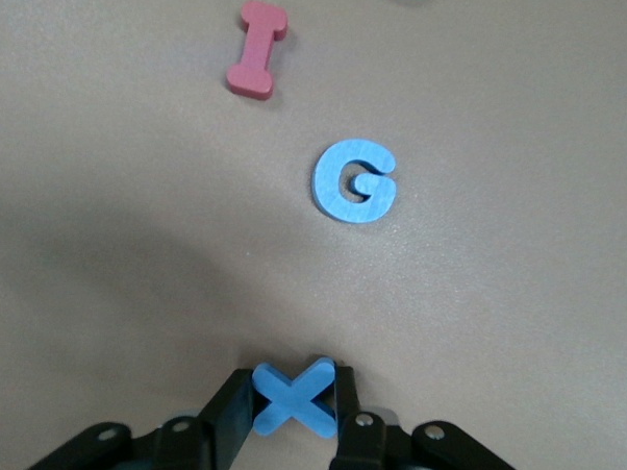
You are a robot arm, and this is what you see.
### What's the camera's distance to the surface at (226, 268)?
5.9 in

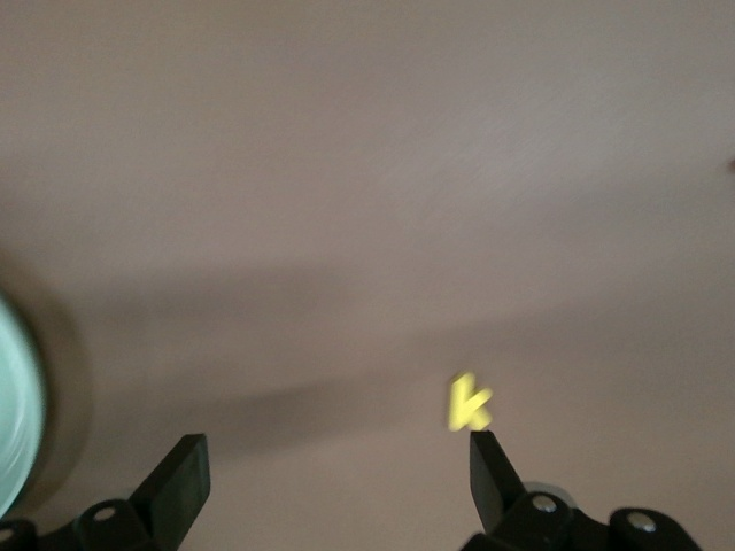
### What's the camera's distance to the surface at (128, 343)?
10.5 in

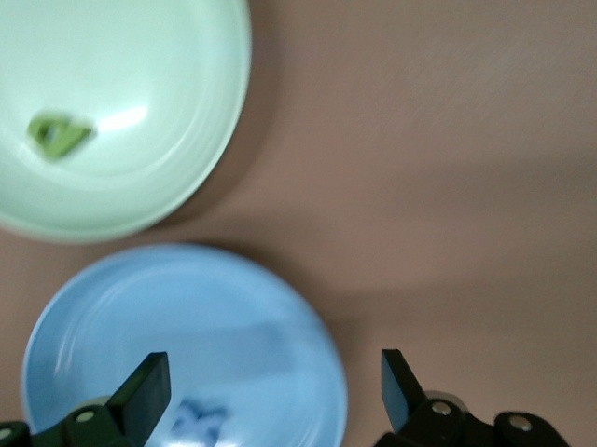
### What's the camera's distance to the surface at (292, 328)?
8.8 in

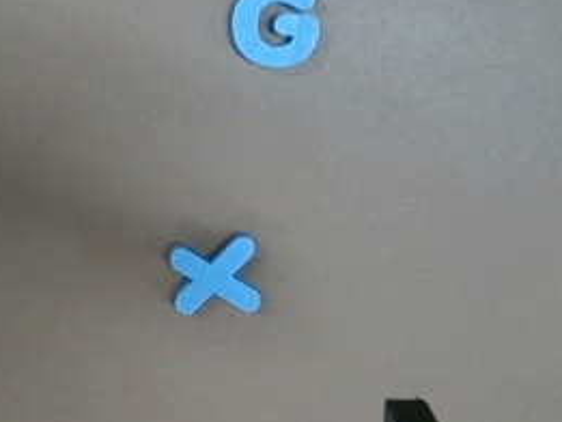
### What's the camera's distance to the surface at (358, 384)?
13.0 in

